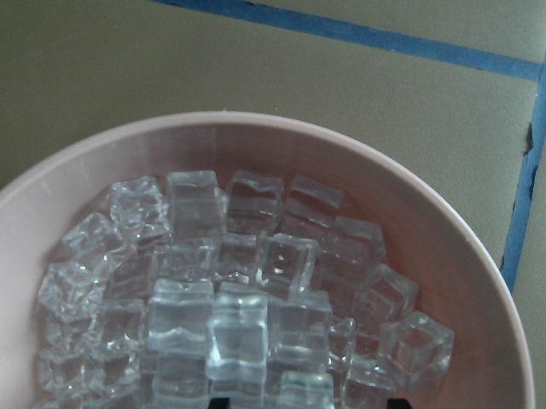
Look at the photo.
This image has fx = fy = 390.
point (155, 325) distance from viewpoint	15.6 centimeters
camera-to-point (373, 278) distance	17.4 centimeters
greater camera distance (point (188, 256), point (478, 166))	point (478, 166)
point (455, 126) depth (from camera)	22.4 centimeters
